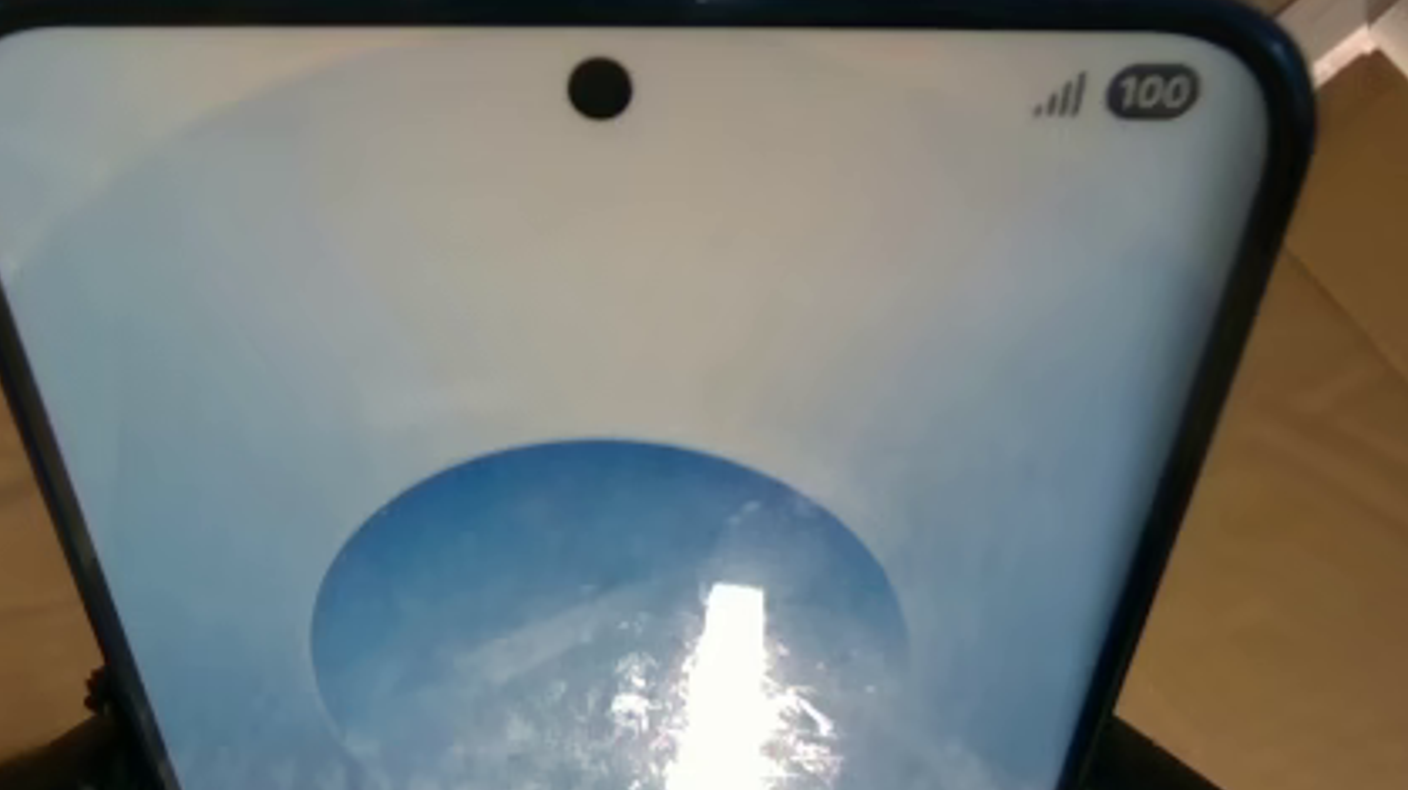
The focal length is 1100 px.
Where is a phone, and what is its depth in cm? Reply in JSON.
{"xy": [619, 317], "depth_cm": 6.6}
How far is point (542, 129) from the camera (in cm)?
6.0
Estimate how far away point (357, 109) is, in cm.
6.0
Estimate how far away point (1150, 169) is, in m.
0.060
